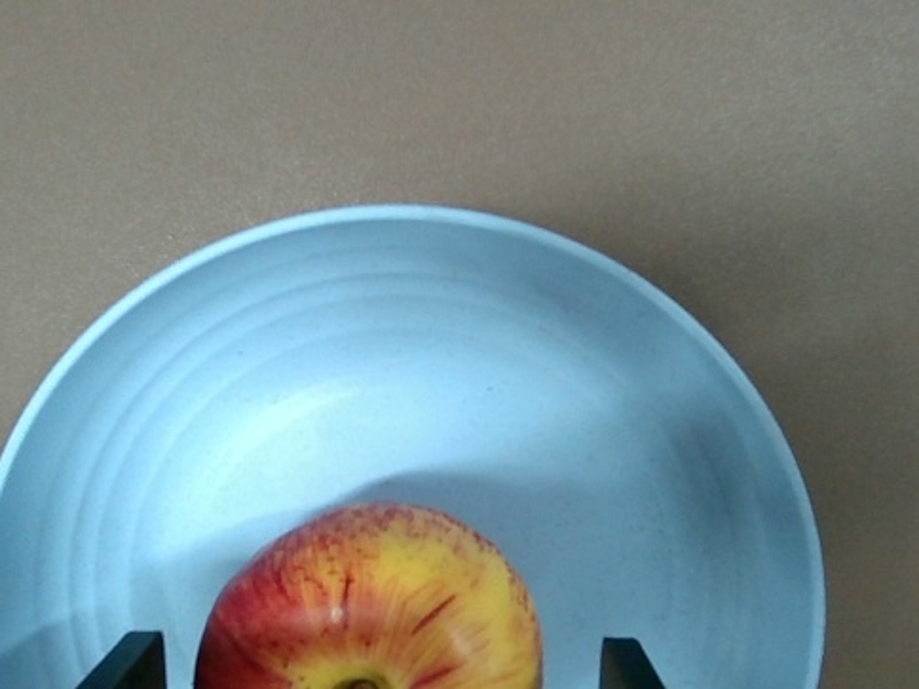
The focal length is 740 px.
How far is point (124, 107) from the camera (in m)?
0.18
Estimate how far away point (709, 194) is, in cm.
18.3
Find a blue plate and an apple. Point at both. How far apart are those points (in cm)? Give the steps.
Blue plate: pixel (466, 365), depth ≈ 18.3 cm
Apple: pixel (369, 678), depth ≈ 13.8 cm
Gap across the image ≈ 6.4 cm
Depth gap = 18.3 − 13.8 = 4.5 cm
Straight-line distance = √(gap across the image² + depth gap²) = √(6.4² + 4.5²) = 7.8 cm
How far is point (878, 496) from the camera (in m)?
0.19
